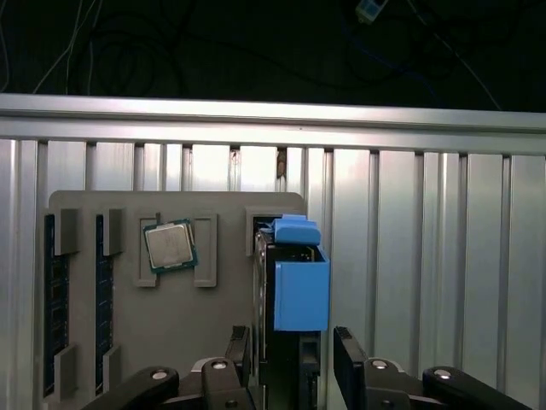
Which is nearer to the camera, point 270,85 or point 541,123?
point 541,123

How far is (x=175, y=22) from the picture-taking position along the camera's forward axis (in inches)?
42.91

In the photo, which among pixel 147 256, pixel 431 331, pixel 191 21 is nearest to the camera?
pixel 147 256

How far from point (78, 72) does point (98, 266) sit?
111.4 cm

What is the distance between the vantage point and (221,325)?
27.8 cm

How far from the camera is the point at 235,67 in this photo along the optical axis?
109.5 cm

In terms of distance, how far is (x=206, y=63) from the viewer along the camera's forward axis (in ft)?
3.58

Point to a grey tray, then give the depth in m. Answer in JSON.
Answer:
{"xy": [217, 307], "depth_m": 0.277}

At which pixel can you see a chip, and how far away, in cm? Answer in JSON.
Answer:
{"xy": [168, 246], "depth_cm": 26.3}

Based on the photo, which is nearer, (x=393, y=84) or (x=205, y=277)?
(x=205, y=277)

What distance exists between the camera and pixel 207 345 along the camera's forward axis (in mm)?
278

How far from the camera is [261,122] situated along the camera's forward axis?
0.29 m

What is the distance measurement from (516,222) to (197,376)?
0.31 m

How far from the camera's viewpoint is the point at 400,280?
292mm

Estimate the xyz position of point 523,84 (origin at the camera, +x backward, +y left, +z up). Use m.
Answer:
(-1.139, -0.856, 0.428)

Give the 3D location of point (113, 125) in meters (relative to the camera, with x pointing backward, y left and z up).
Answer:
(-0.282, 0.134, 0.070)

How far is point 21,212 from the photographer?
27.8 cm

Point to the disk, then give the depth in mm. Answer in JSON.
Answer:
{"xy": [298, 291], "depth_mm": 127}

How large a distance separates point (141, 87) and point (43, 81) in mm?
332

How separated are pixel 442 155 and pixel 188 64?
39.28 inches
